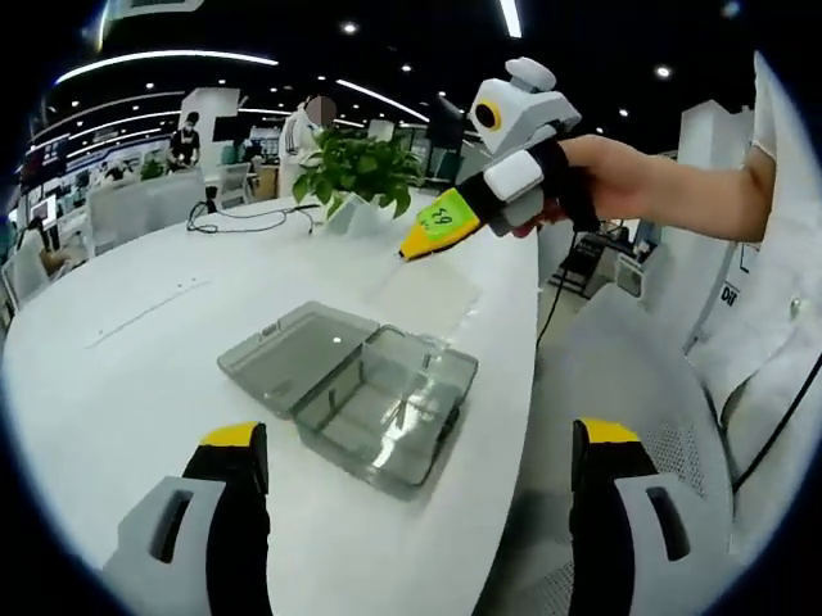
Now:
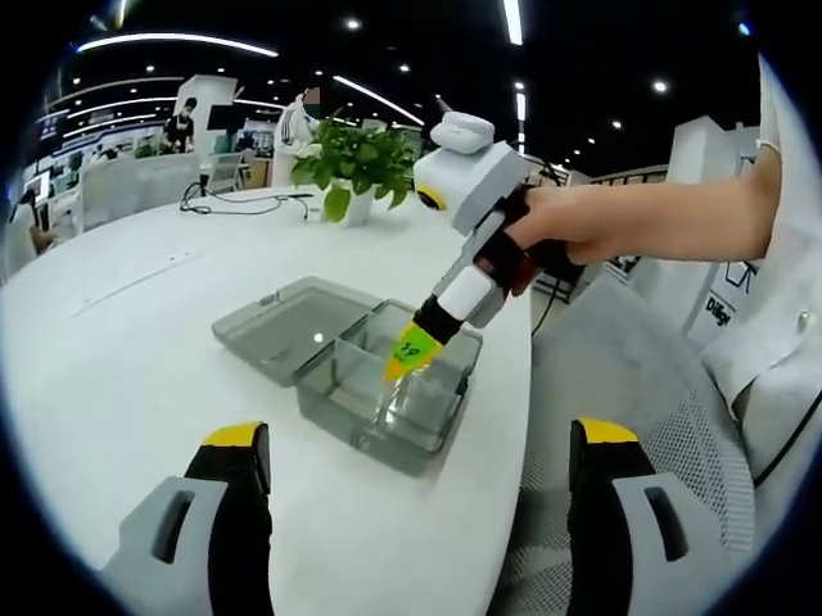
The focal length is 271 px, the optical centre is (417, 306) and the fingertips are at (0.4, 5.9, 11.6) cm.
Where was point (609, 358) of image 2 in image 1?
[612, 369]
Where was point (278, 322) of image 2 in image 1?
[279, 352]
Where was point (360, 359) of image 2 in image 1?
[356, 388]
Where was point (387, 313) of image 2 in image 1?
[383, 340]
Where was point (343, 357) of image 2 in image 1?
[341, 386]
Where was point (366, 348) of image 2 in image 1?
[362, 376]
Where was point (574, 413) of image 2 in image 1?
[577, 416]
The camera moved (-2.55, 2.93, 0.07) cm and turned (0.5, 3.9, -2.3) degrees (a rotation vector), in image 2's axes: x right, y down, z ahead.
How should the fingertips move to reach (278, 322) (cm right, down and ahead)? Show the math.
Same point in image 1: (279, 352)
Lens distortion: too large to triangulate
Depth: about 25.0 cm
Right of the camera: about -14.2 cm
Down from the camera: about 1.7 cm
From the fingertips = (right, down, depth) - fingertips = (-14.2, 1.7, 25.0) - (0.4, 5.9, 11.6) = (-14.6, -4.2, 13.4) cm
Is that point where the fingertips would close? no
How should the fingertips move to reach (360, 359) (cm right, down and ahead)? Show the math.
Same point in image 1: (356, 388)
Lens distortion: too large to triangulate
Depth: about 21.1 cm
Right of the camera: about -4.6 cm
Down from the camera: about 4.3 cm
From the fingertips = (right, down, depth) - fingertips = (-4.6, 4.3, 21.1) - (0.4, 5.9, 11.6) = (-5.0, -1.6, 9.5) cm
Is that point where the fingertips would close? no
